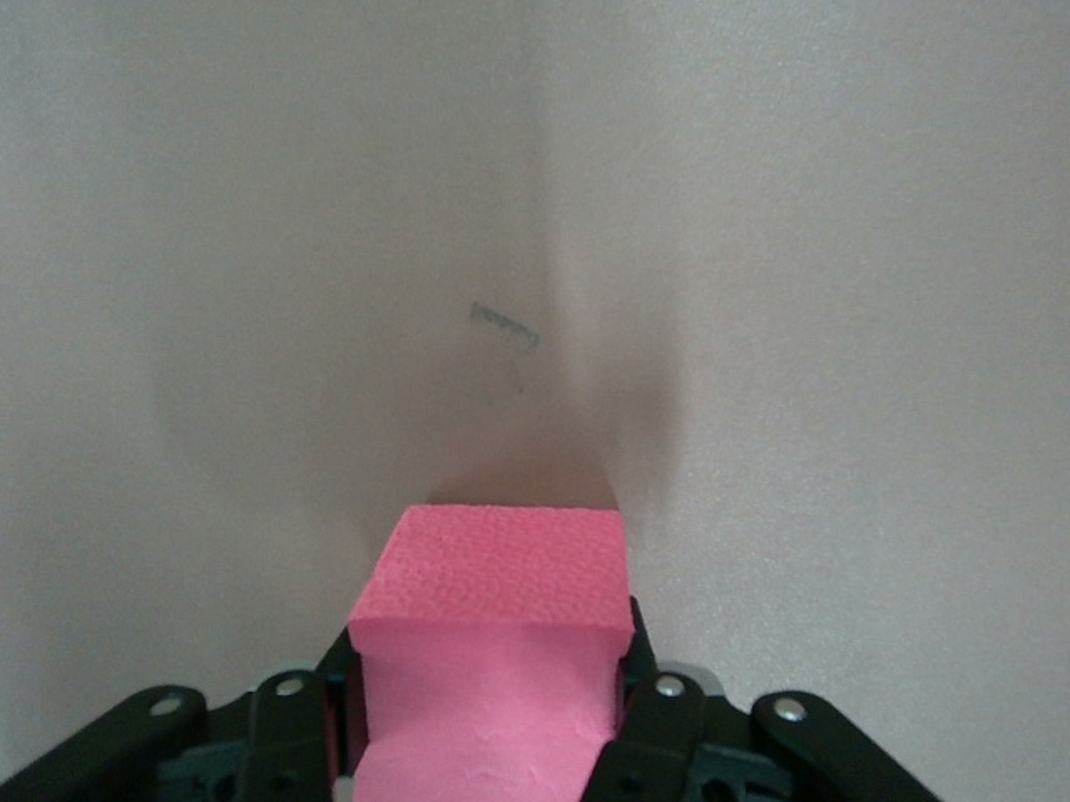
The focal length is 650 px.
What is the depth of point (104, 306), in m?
0.18
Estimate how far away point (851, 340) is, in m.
0.17
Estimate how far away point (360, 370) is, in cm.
17.9
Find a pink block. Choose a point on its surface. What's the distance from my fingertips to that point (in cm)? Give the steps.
Where the fingertips would meet: at (499, 653), depth ≈ 16.4 cm
Pink block: at (492, 617), depth ≈ 12.5 cm
Ahead = object depth - fingertip depth = 12.5 - 16.4 = -3.9 cm
Right of the fingertips ≈ 0.1 cm
Down from the fingertips ≈ -2.2 cm
Total distance = sqrt(ahead^2 + right^2 + down^2) = sqrt((-3.9)^2 + 0.1^2 + (-2.2)^2) = 4.5 cm
